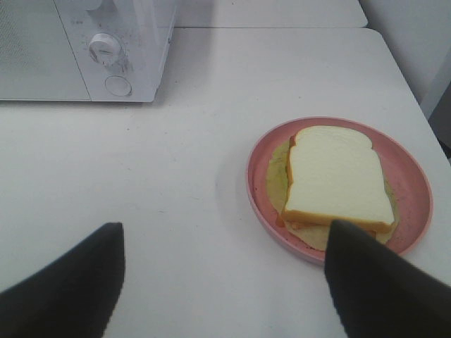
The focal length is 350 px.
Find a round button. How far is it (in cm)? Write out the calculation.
Location: (118, 86)
Opposite edges: (106, 86), (131, 86)
Apparent span = 131 - 106 = 25 px
Real span ≈ 3.6 cm
Depth = focal length · real span / apparent span = 350 · 3.6 / 25 = 50.4 cm
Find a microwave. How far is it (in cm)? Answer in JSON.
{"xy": [68, 49], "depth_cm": 45.5}
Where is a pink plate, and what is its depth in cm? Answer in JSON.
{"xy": [406, 177], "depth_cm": 42.3}
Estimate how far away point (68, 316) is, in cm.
7.9
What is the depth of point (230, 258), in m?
0.361
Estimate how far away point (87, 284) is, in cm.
9.0
